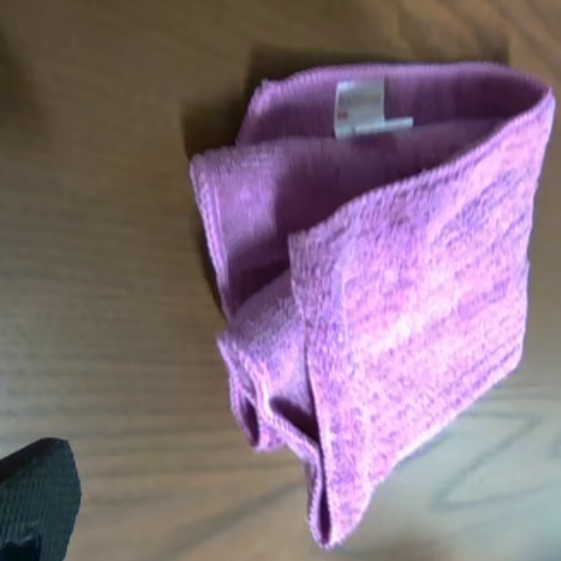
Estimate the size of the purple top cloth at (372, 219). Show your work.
Real size ≈ 15.8 cm
Edges: (370, 65), (378, 482)
Apparent size = √((378 − 370)² + (482 − 65)²) = 417 px
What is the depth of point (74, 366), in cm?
16.8
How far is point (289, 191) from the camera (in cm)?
16.4
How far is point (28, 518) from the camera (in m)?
0.081
